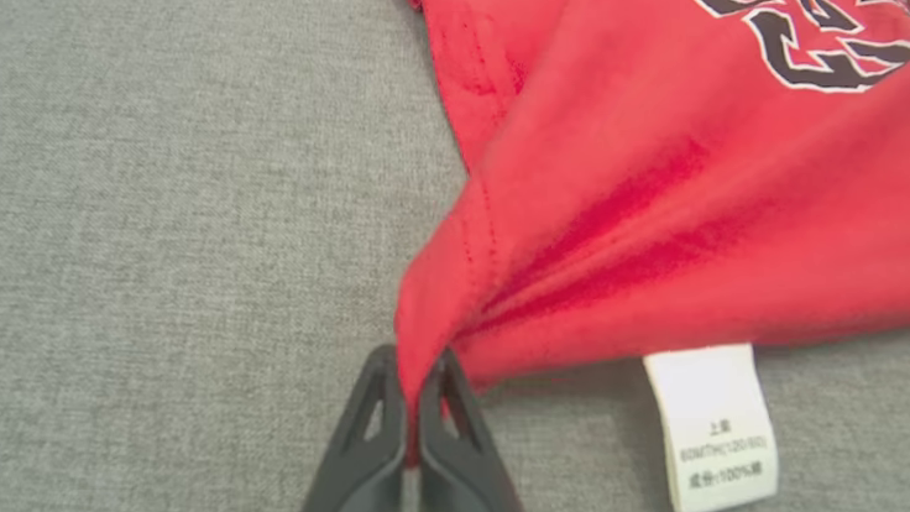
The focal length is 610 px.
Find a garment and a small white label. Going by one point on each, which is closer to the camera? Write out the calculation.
Garment: at (785, 161), depth ≈ 17.2 cm
Small white label: at (720, 443), depth ≈ 12.0 cm
Compare the depths: 12.0 < 17.2
Closer: small white label
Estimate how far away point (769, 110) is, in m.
0.20
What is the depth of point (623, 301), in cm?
14.0
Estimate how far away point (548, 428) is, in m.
0.13
